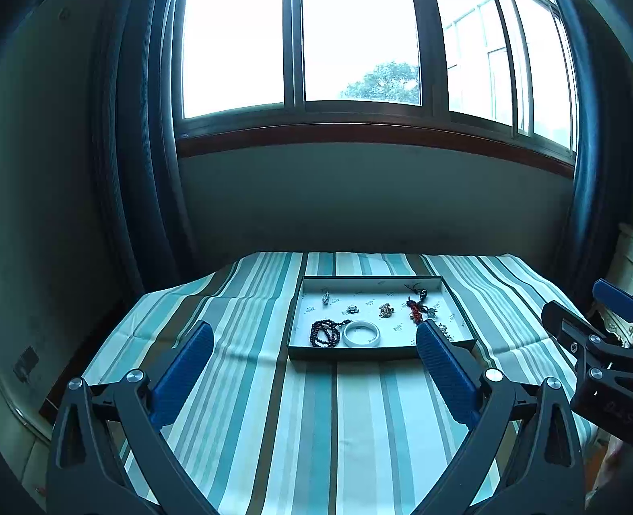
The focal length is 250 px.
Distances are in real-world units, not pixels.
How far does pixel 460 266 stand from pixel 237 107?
1017 millimetres

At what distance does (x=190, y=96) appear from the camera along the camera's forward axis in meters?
0.826

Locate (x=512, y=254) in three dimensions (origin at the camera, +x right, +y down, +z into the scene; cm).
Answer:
(99.2, -1.4, 96.2)

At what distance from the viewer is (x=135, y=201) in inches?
26.67

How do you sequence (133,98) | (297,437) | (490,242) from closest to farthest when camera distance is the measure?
(297,437) < (133,98) < (490,242)

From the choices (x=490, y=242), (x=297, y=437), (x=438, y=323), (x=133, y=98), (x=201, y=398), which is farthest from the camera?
(x=490, y=242)

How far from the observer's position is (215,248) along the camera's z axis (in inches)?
40.71

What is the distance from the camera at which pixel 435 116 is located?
2.768 ft

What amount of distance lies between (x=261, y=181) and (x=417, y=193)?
1.967 feet

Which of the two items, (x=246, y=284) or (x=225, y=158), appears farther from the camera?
(x=225, y=158)

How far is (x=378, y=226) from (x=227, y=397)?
0.814 metres

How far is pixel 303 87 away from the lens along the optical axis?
0.800 metres

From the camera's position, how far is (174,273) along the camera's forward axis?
0.857 meters

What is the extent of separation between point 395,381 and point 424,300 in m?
0.229

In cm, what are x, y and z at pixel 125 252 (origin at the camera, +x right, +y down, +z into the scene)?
(-66.9, -1.6, 67.8)

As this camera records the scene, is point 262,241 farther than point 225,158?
Yes

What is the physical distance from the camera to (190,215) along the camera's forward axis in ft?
3.168

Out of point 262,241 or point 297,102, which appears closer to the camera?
point 297,102

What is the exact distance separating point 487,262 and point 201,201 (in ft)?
3.639

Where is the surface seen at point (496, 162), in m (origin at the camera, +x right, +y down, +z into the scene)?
(0.759, -0.398, 0.778)

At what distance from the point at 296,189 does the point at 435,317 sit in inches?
26.10

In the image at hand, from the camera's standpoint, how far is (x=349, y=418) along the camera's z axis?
0.957 feet

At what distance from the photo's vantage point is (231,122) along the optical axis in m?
0.855
